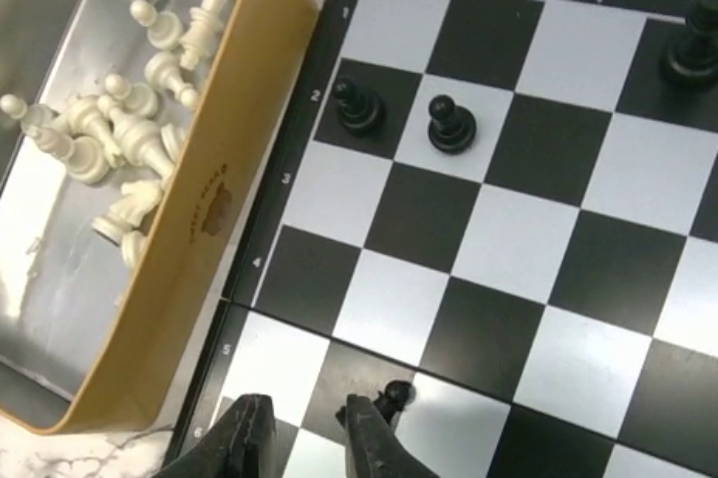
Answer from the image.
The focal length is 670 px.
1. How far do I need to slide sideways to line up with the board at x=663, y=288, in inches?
right by 4
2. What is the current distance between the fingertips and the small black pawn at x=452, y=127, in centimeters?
11
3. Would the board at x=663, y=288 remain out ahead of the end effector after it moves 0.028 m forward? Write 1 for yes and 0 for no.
1
